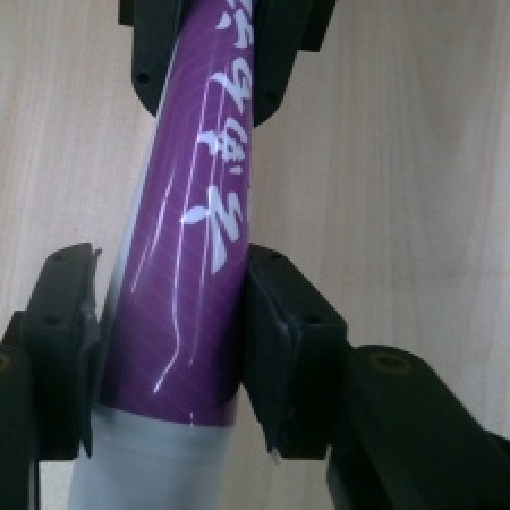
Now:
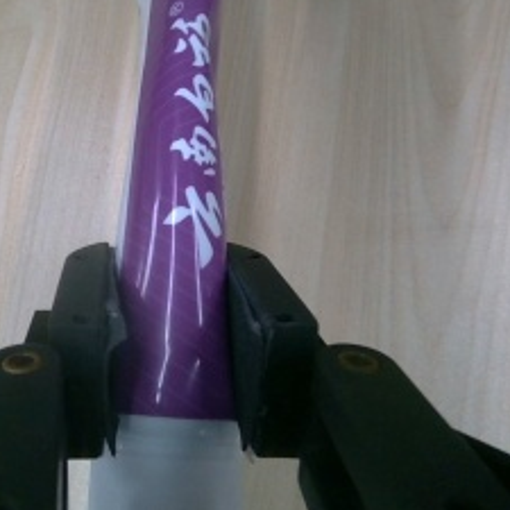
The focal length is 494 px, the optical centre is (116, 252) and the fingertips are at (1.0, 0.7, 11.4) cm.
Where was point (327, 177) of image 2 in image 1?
[320, 223]
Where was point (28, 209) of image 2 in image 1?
[3, 267]
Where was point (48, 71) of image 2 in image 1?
[20, 115]
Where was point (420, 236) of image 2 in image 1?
[423, 285]
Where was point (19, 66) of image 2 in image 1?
out of view
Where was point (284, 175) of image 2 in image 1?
[274, 222]
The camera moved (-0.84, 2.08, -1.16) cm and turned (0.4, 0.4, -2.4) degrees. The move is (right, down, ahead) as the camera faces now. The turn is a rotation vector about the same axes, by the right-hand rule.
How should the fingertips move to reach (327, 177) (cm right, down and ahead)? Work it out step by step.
Match in image 1: (320, 223)
Lens distortion: small
Without the rotation = (320, 223) rotated by (-0.4, -0.4, 2.4) degrees = (317, 235)
Disparity in y = 235 - 177 = 58 px
Pixels from centre = 235 - 252 = -17 px
Depth = (focal length * move down - pixels from centre * move ahead) / disparity = (494 * 2.08 - (-17) * (-1.16)) / 58 = (1027.52 - 19.72) / 58 = 1007.8 / 58 = 17.4 cm
Right of the camera = (x - centre x) * depth / focal length = (327 - 116) * 17.4 / 494 = 7.4 cm
Down from the camera = (y - centre y) * depth / focal length = (177 - 252) * 17.4 / 494 = -2.6 cm
Offset = (right, down, depth) - fingertips = (7.4, -2.6, 17.4) - (1.0, 0.7, 11.4) = (6.4, -3.3, 6.0) cm
Would the fingertips close on that exact spot? no
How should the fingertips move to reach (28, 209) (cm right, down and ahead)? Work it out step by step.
Match in image 1: (3, 267)
Lens distortion: small
Without the rotation = (3, 267) rotated by (-0.4, -0.4, 2.4) degrees = (-1, 266)
Disparity in y = 266 - 209 = 57 px
Pixels from centre = 266 - 252 = 14 px
Depth = (focal length * move down - pixels from centre * move ahead) / disparity = (494 * 2.08 - 14 * (-1.16)) / 57 = (1027.52 - (-16.24)) / 57 = 1043.76 / 57 = 18.3 cm
Right of the camera = (x - centre x) * depth / focal length = (28 - 116) * 18.3 / 494 = -3.3 cm
Down from the camera = (y - centre y) * depth / focal length = (209 - 252) * 18.3 / 494 = -1.6 cm
Offset = (right, down, depth) - fingertips = (-3.3, -1.6, 18.3) - (1.0, 0.7, 11.4) = (-4.3, -2.3, 6.9) cm
Would the fingertips close on that exact spot? no
